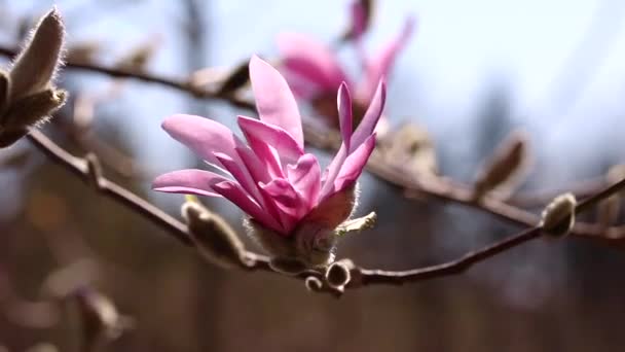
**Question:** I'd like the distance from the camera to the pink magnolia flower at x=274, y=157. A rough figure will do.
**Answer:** Its depth is about 38 cm.

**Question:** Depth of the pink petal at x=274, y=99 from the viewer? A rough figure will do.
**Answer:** About 38 cm.

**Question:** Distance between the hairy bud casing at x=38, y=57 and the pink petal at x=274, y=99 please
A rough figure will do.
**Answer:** I'd say 7 cm.

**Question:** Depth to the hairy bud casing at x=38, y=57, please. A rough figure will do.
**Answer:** The depth is 38 cm.

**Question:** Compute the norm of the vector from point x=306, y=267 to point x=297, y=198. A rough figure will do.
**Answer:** Approximately 2 cm.

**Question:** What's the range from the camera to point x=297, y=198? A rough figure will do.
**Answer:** Close to 38 cm.

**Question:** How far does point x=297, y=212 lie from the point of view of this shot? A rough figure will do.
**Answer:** About 38 cm.

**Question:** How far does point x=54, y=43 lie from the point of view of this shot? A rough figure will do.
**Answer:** It's roughly 38 cm from the lens.

